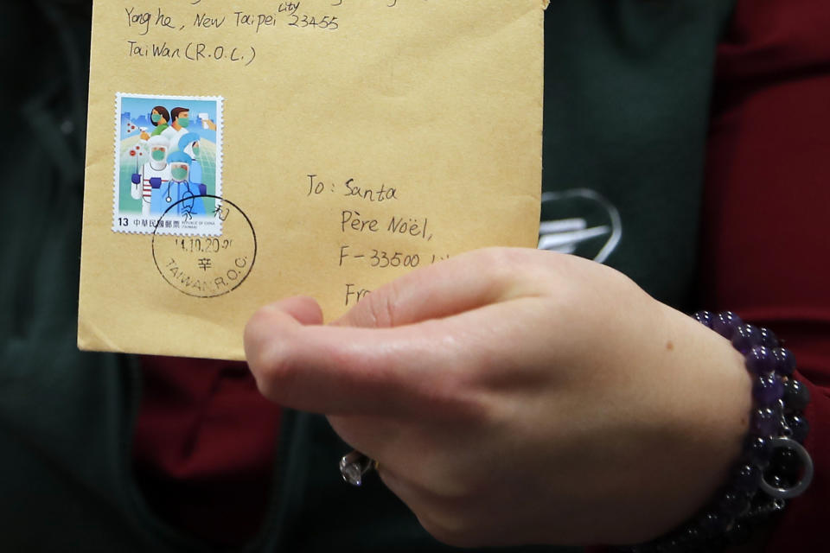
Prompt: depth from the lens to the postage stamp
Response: approx. 22.7 centimetres

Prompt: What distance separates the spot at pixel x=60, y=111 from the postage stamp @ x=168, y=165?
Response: approx. 10.0 centimetres

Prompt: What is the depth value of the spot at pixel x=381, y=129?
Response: approx. 22.5 centimetres

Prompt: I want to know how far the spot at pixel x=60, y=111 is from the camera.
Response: approx. 30.3 centimetres

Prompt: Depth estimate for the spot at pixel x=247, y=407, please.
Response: approx. 28.6 centimetres

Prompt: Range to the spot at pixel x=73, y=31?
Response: approx. 28.7 centimetres

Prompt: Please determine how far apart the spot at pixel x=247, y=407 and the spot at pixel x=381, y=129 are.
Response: approx. 11.0 centimetres

